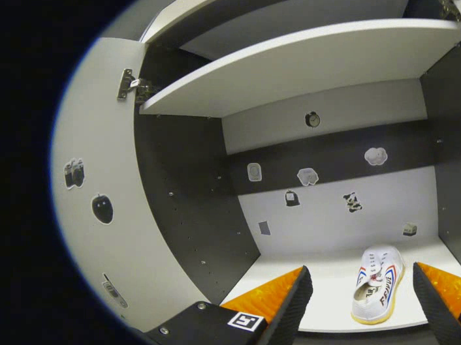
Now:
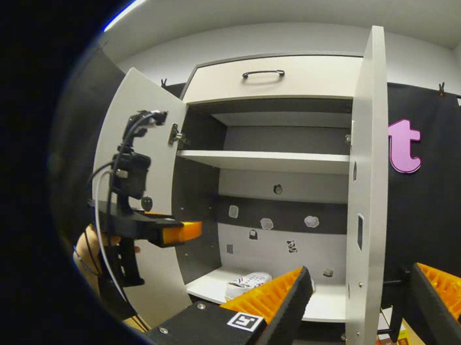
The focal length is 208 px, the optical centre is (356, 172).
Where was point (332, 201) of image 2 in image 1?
[402, 118]
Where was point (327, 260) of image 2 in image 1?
[409, 210]
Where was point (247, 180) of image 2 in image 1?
[263, 121]
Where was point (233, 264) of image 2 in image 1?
[276, 249]
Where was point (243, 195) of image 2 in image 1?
[264, 144]
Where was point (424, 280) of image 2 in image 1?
on the gripper
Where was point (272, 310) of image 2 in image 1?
on the gripper
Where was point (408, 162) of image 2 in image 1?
out of view
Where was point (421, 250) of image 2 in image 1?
out of view
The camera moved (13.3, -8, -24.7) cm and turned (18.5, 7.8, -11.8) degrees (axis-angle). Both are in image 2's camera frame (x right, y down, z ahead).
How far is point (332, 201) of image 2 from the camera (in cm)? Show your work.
In image 1: (402, 118)
Lens distortion: too large to triangulate
Depth ≈ 73.9 cm
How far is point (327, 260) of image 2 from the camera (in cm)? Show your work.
In image 1: (409, 210)
Lens distortion: too large to triangulate
Depth ≈ 70.2 cm
